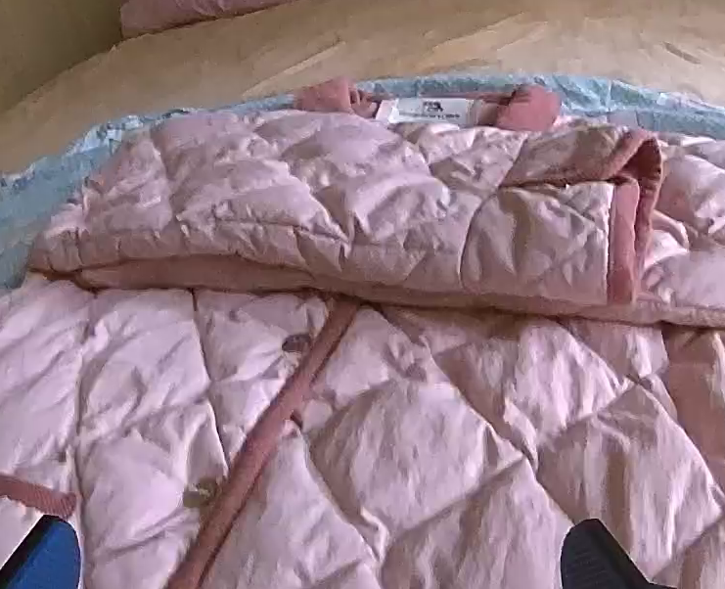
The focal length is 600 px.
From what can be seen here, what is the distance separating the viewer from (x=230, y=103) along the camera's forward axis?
0.759 m

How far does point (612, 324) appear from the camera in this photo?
0.269 meters

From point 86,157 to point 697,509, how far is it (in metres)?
0.694

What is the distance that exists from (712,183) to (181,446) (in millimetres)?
324

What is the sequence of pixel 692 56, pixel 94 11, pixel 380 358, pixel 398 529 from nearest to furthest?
pixel 398 529, pixel 380 358, pixel 692 56, pixel 94 11

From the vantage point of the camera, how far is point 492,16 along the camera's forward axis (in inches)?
37.07

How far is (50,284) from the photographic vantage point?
39.1 cm

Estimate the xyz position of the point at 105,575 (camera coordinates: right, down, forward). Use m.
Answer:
(-0.096, 0.104, 0.192)

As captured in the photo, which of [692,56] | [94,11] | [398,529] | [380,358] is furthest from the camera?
[94,11]

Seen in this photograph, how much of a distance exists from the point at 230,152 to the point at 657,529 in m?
0.337

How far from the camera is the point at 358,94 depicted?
57.1 cm

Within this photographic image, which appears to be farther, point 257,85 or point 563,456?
point 257,85

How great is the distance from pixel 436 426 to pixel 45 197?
57.1 centimetres

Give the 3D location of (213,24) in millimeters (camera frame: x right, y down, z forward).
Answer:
(-357, -683, 1365)

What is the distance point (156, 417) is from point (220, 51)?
1001 millimetres

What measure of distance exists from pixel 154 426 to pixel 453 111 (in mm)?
380

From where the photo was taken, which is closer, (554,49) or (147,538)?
(147,538)

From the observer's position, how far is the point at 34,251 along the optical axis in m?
0.401

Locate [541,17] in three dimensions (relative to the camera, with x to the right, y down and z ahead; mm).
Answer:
(297, -460, 884)

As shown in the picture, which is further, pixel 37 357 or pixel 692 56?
pixel 692 56

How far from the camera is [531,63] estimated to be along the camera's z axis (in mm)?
686

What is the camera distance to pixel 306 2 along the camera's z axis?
1.359m

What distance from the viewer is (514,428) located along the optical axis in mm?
226
